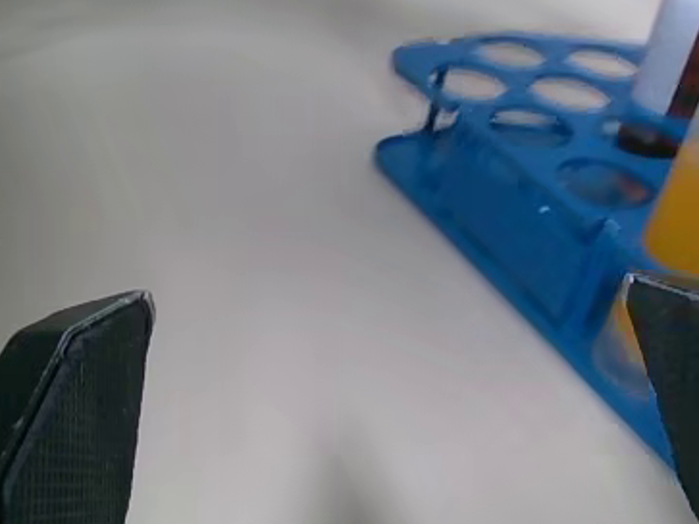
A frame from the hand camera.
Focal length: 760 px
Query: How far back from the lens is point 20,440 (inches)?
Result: ~2.5 inches
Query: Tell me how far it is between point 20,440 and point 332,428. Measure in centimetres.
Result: ~14.0 centimetres
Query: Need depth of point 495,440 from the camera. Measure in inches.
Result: ~8.0 inches
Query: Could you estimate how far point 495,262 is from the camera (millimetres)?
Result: ~257 millimetres
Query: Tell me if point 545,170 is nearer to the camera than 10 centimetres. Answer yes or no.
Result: no
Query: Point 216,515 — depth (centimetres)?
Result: ~17.5 centimetres
